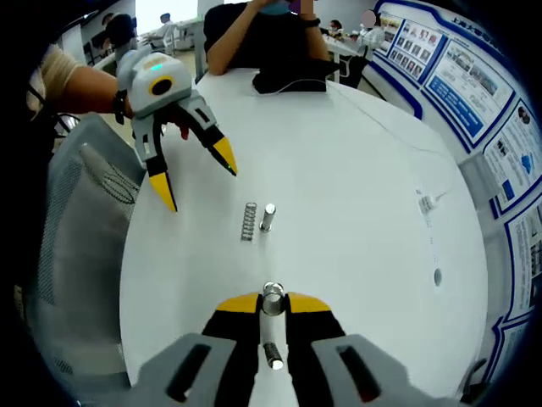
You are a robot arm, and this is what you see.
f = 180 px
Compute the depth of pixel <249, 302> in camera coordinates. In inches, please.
3.5 inches
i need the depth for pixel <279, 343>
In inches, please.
7.1 inches
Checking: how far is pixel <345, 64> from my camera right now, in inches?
57.2 inches
